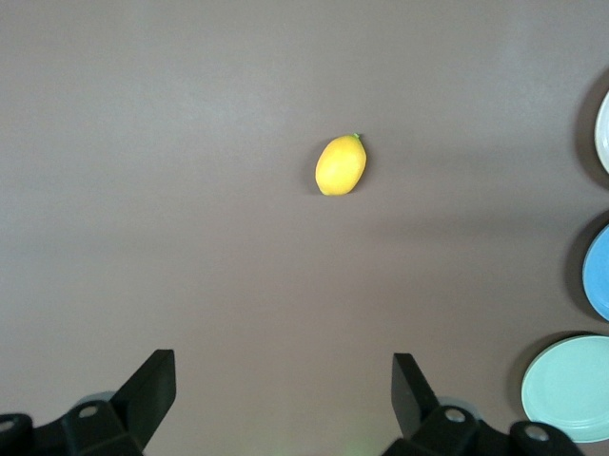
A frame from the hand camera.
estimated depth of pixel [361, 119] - 21 inches
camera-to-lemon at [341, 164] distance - 19 inches
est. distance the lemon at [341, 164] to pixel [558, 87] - 12 inches
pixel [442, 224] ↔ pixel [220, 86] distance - 15 inches
